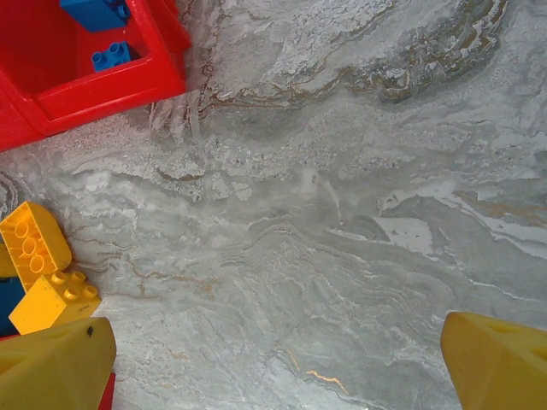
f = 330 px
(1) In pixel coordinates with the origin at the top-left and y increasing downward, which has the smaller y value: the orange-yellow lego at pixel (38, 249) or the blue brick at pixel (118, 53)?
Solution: The blue brick
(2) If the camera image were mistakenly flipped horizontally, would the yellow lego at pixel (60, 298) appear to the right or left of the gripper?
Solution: Right
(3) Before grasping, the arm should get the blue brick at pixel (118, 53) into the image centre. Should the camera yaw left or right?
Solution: Left
